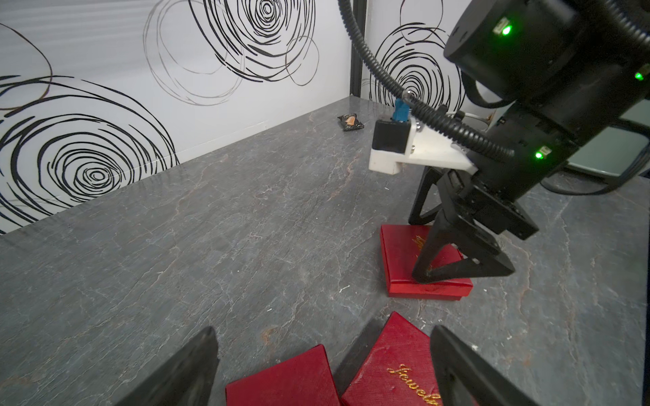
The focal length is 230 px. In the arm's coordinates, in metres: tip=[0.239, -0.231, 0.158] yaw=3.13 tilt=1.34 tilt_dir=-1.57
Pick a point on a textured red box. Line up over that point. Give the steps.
Textured red box: at (296, 382)
Going straight down, the gripper lands: below the image
Offset right in the image ~ -0.024 m
Offset up in the image ~ 0.014 m
Image right, in the arm's axes = (cos(yaw), sin(yaw)) = (cos(3.13), sin(3.13)) = (-1.000, 0.012)
Image up, in the arm's axes = (-sin(yaw), cos(yaw)) = (-0.012, -1.000)
Move = offset right * image right + offset up * image up = -0.024 * (-1.000, 0.012) + 0.014 * (-0.012, -1.000) = (0.024, -0.014) m
New position = tip + move = (0.239, -0.231) + (0.024, -0.014) = (0.263, -0.245) m
Length of the move = sqrt(0.024**2 + (-0.014)**2) = 0.028 m
Already lined up (within 0.02 m)? 0.028 >= 0.02, so no
